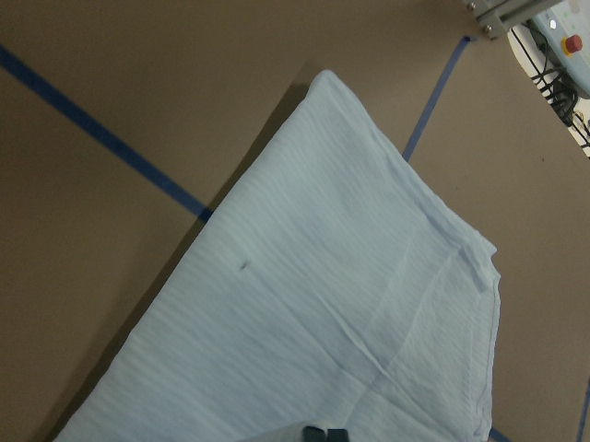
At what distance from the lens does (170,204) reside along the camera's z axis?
0.29 meters

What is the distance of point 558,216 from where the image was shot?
1.798 feet

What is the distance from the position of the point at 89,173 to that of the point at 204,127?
3.36 inches

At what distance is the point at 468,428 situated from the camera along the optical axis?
1.326 ft

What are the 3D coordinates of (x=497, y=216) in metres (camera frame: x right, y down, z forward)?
(0.226, -0.007, 0.479)

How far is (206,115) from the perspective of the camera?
315 mm

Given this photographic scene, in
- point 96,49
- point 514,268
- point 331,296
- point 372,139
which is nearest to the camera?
point 96,49

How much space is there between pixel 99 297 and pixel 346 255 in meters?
0.18

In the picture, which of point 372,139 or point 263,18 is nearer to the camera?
point 263,18

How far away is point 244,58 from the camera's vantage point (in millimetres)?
338

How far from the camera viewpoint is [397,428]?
360 mm

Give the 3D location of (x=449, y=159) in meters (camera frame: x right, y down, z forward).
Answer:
(0.162, -0.067, 0.450)

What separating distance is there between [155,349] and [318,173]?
0.576 feet

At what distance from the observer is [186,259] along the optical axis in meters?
0.29

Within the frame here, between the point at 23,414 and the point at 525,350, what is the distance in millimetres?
469

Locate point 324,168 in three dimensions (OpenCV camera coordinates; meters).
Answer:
(0.024, -0.044, 0.346)

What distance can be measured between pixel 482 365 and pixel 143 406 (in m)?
0.33

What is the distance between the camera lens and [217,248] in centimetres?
29.9

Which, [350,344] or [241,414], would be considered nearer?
[241,414]

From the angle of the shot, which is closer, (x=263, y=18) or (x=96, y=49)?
(x=96, y=49)

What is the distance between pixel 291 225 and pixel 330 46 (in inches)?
6.91

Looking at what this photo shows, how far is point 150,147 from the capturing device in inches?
11.42

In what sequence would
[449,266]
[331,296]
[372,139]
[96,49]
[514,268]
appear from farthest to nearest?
[514,268]
[449,266]
[372,139]
[331,296]
[96,49]
